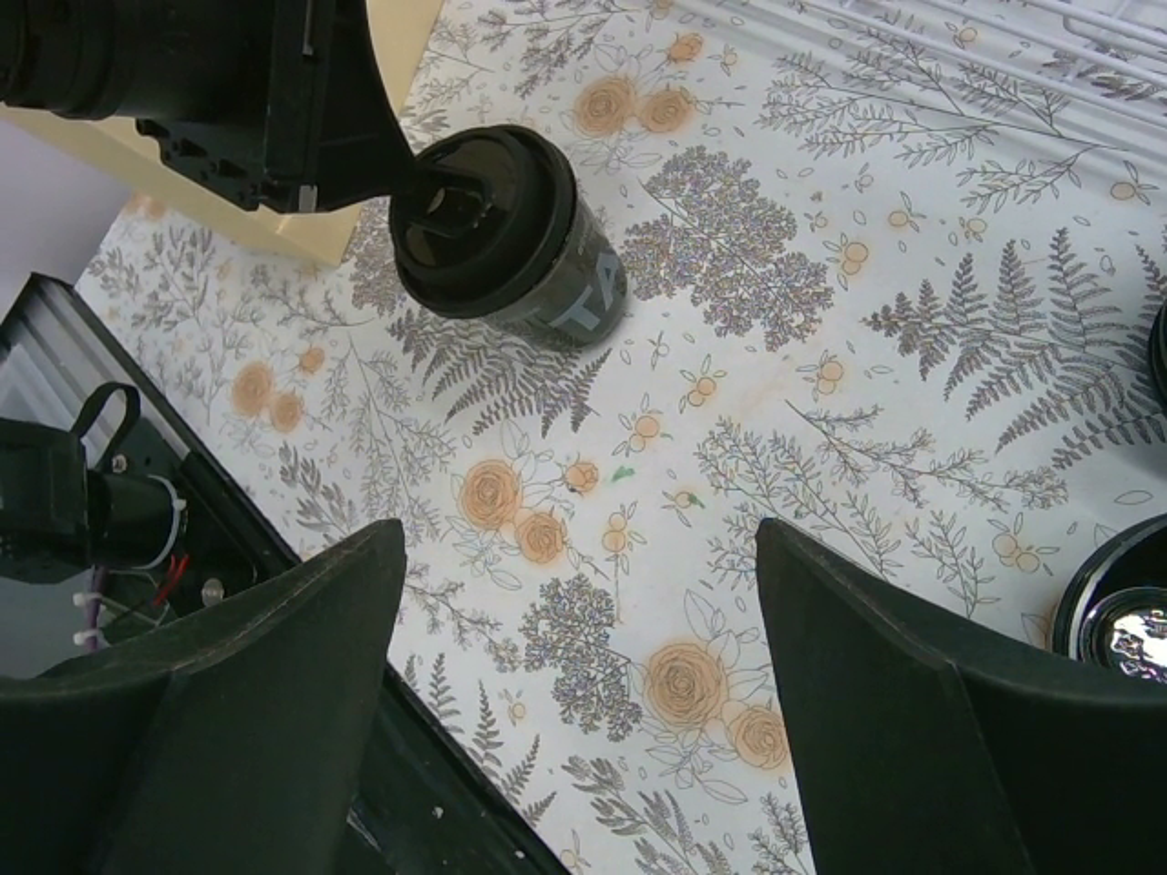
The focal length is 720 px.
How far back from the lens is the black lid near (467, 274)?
30.2 centimetres
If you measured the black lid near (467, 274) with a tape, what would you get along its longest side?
8.7 centimetres
